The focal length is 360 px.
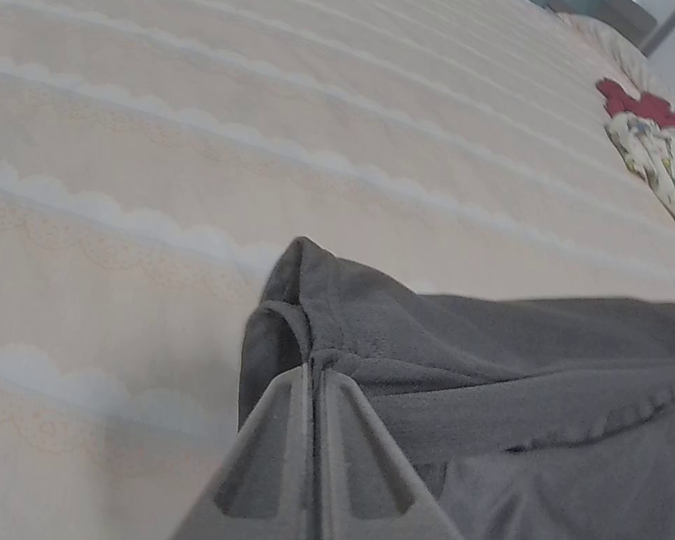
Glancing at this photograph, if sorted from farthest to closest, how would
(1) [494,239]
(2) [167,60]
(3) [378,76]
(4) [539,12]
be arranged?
(4) [539,12], (3) [378,76], (1) [494,239], (2) [167,60]

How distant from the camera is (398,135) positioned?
262 millimetres

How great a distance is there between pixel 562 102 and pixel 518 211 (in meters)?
0.351

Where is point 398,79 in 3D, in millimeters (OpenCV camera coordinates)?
(59, -175, 304)

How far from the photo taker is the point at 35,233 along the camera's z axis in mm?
131

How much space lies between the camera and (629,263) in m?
0.328

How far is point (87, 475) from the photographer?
108mm

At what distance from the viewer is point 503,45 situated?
19.90 inches

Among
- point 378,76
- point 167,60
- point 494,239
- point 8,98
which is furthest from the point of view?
point 378,76

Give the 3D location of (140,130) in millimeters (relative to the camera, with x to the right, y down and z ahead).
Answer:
(-111, -75, 175)

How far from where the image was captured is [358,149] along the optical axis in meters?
0.237

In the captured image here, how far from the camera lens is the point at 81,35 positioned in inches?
7.19

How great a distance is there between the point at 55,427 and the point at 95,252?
0.075 metres

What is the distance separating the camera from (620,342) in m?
0.238

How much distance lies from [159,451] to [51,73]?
0.727 ft

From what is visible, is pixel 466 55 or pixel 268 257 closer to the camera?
pixel 268 257

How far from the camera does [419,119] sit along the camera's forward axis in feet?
0.934

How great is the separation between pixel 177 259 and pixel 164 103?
0.347 feet

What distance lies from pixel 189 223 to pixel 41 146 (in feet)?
0.306

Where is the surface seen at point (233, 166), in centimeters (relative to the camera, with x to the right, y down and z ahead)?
(-5.8, -5.6, 19.0)

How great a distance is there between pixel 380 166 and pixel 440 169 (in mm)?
56

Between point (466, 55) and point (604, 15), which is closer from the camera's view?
point (466, 55)

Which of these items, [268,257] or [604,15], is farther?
[604,15]
